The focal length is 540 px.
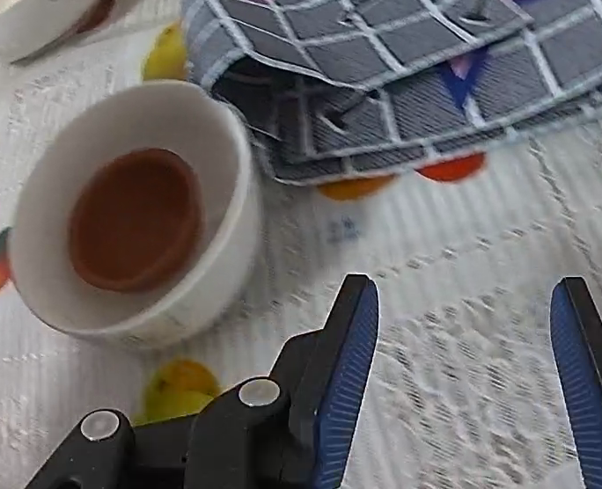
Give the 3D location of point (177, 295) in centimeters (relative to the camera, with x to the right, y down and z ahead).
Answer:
(-4.4, 1.9, 18.8)

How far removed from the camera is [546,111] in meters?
0.228

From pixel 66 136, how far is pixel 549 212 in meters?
0.232

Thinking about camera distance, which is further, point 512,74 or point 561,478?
point 512,74

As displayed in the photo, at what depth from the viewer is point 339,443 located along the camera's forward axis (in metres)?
0.083

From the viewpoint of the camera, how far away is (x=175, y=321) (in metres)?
0.198

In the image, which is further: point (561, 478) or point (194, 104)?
point (194, 104)

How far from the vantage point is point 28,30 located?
36.8cm

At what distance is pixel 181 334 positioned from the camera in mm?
211

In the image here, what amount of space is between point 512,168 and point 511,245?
41mm

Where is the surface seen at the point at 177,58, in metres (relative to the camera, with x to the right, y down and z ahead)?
(-0.088, -0.119, 0.346)

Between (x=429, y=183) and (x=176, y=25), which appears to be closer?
(x=429, y=183)

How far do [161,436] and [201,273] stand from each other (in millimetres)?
112

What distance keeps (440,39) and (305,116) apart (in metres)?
0.077

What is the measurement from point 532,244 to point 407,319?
62 millimetres

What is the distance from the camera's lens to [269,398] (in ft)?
0.266

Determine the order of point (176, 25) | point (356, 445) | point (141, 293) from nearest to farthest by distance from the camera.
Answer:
point (356, 445)
point (141, 293)
point (176, 25)

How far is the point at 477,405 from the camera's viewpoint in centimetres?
19.4

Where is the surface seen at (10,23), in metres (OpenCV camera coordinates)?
(-0.238, -0.150, 0.353)

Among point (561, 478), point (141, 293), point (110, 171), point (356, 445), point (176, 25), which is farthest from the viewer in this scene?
point (176, 25)

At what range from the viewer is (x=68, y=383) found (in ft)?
0.839

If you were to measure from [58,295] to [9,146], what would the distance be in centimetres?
20.5

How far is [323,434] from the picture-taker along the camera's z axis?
0.252 feet
